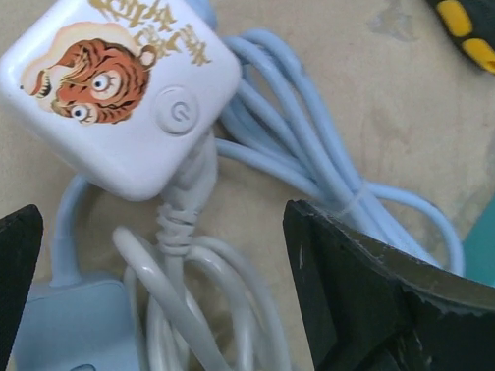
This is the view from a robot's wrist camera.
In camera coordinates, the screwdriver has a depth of 23 centimeters.
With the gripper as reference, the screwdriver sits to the right.
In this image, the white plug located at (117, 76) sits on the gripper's left.
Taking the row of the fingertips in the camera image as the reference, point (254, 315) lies below it.
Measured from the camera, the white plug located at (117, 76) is 11 centimeters away.
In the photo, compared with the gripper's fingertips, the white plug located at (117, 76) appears higher.
